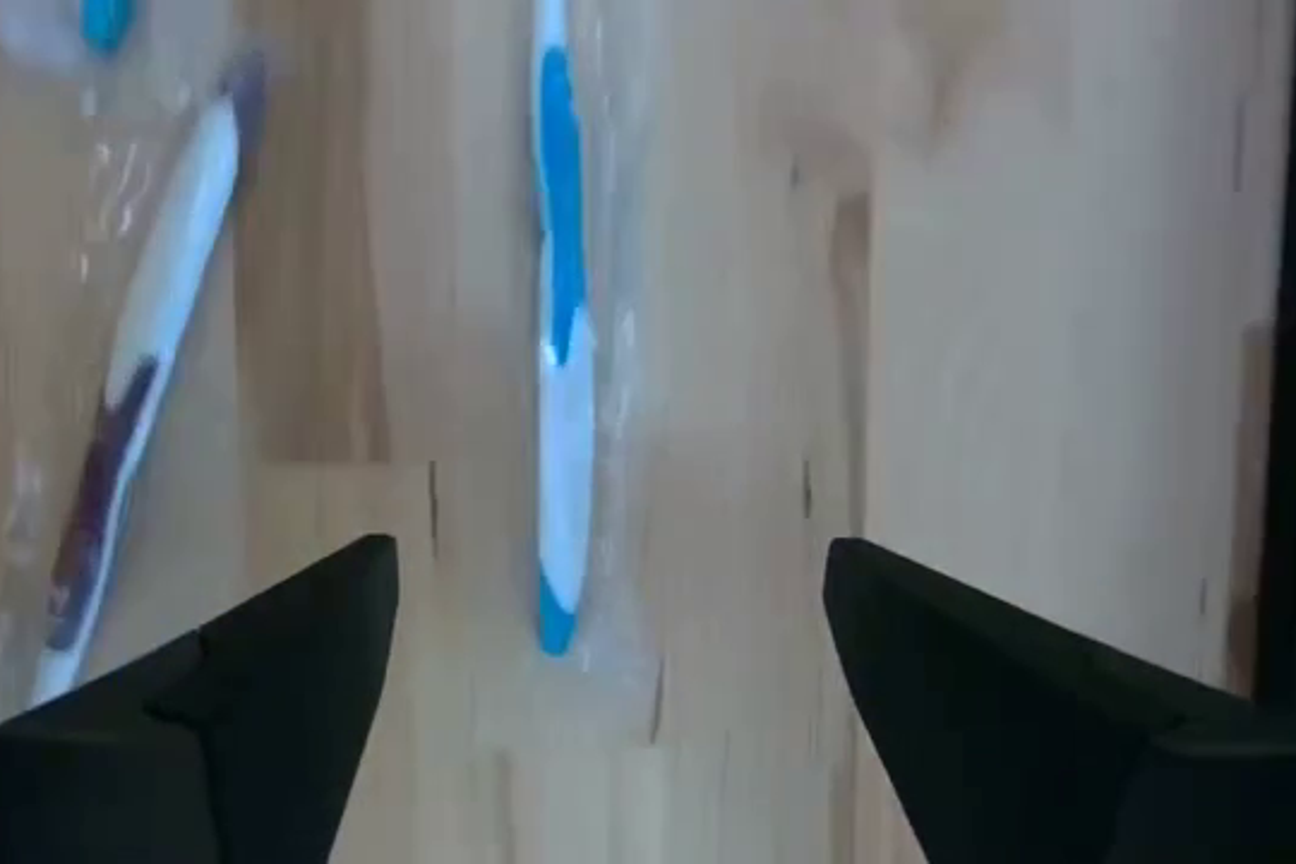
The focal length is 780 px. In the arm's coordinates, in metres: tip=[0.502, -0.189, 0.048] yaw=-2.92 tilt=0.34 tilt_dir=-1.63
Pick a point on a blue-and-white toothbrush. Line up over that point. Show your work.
Blue-and-white toothbrush: at (560, 382)
Spot straight below the gripper: (566, 518)
Error right in the picture: about -0.001 m
Error up in the picture: about 0.028 m
Picture right, in the arm's axes = (cos(yaw), sin(yaw)) = (cos(-2.92), sin(-2.92)) = (-0.976, -0.220)
Picture up, in the arm's axes = (-sin(yaw), cos(yaw)) = (0.220, -0.976)
Move = error right * picture right + error up * picture up = -0.001 * (-0.976, -0.220) + 0.028 * (0.220, -0.976) = (0.007, -0.027) m
Goal = tip + move = (0.502, -0.189) + (0.007, -0.027) = (0.509, -0.216) m
Distance to move = sqrt(0.007^2 + (-0.027)^2) = 0.028 m
Lined up before the move (within 0.02 m)? 0.028 >= 0.02, so no
